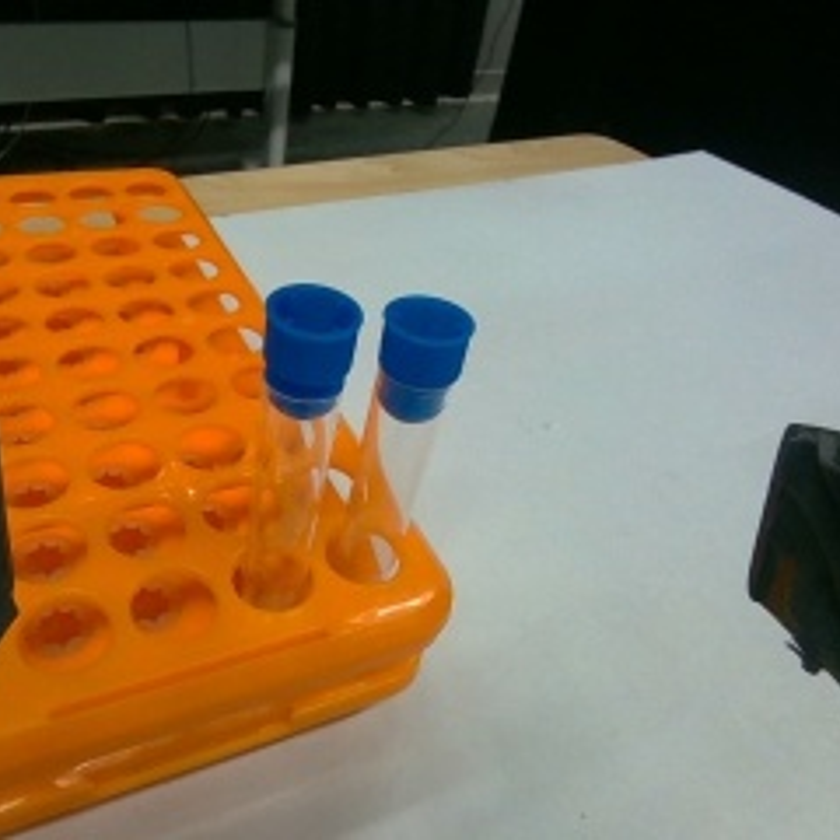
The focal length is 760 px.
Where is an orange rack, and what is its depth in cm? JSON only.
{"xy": [57, 306], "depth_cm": 24.1}
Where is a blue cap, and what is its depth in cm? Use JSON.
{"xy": [316, 316], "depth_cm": 12.7}
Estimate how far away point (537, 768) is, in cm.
19.2
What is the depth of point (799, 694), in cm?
21.6
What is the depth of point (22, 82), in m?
1.530
